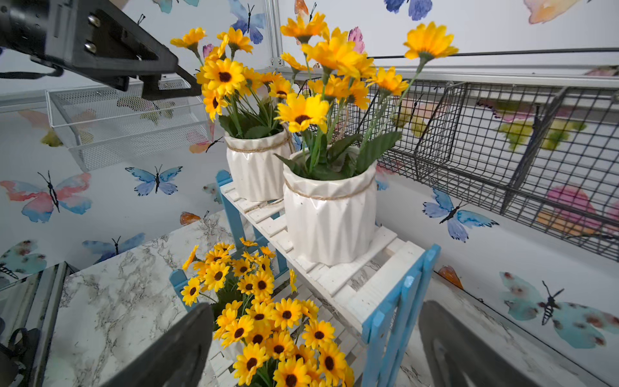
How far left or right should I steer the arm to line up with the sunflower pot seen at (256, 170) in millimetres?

left: 69

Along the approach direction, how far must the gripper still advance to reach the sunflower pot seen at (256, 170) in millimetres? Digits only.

189

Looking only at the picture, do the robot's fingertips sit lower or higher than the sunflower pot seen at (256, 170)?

lower

